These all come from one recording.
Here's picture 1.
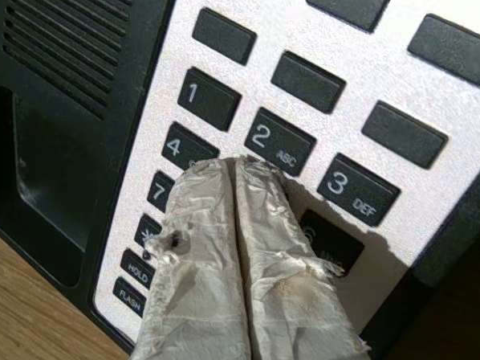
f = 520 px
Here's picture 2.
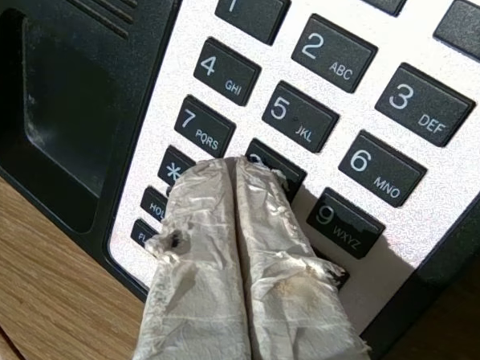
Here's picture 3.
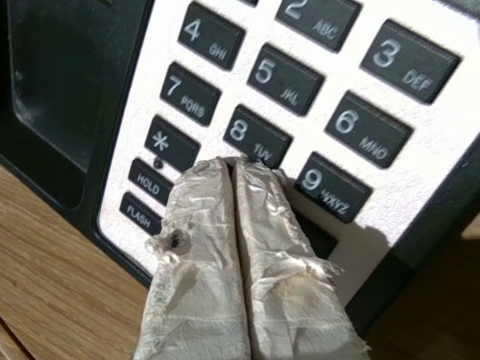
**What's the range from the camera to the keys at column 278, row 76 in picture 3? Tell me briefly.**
Close to 0.108 m.

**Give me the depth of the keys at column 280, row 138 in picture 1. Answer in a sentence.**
The keys at column 280, row 138 in picture 1 sits about 0.112 m away.

